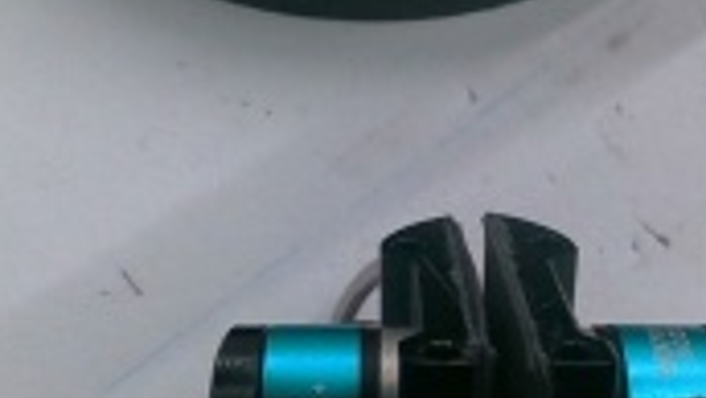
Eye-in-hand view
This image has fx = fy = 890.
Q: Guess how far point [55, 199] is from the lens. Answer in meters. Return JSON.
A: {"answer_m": 0.145}
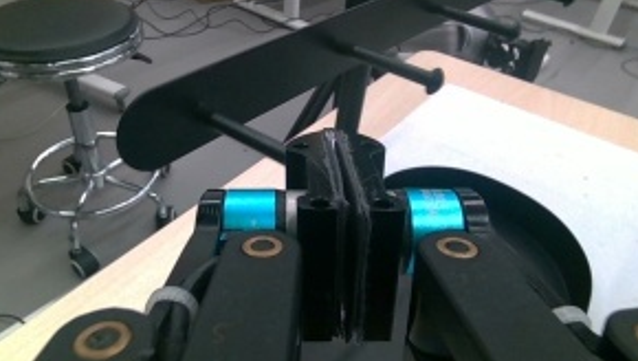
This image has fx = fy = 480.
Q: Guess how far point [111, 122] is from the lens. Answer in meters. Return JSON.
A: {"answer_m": 1.482}
